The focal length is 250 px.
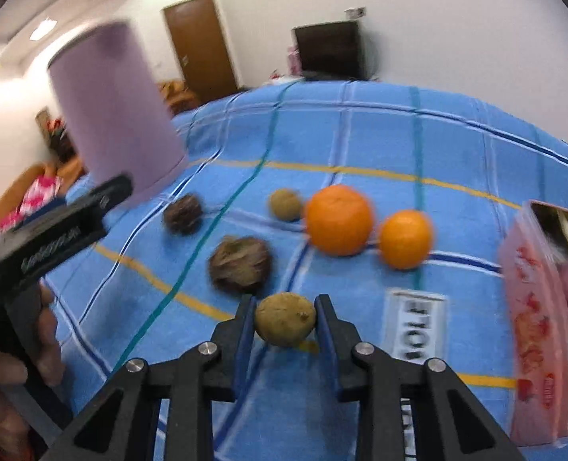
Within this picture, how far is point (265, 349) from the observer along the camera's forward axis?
12.1 cm

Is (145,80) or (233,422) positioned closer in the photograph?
(233,422)

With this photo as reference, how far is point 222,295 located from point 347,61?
1.751 m

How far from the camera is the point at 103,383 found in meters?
0.109

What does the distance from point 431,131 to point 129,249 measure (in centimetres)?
31.2

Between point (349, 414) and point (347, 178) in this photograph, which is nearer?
point (349, 414)

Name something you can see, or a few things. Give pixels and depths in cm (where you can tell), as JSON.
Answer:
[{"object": "smaller orange", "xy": [405, 239], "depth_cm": 12.9}, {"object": "translucent pink container", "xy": [531, 339]}]

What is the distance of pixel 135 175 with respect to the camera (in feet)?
0.802

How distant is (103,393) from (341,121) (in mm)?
276

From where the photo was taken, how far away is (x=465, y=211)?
0.531 ft

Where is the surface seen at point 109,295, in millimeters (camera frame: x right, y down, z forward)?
(-146, 53, 161)

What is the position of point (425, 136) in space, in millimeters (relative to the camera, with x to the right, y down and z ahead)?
(139, -94, 200)

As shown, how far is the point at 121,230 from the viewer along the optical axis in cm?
22.3

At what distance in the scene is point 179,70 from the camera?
316.9 centimetres

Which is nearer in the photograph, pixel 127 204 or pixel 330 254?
pixel 330 254

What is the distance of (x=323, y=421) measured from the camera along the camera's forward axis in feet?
0.288

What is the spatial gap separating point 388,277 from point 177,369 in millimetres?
126

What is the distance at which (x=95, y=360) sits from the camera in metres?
0.122
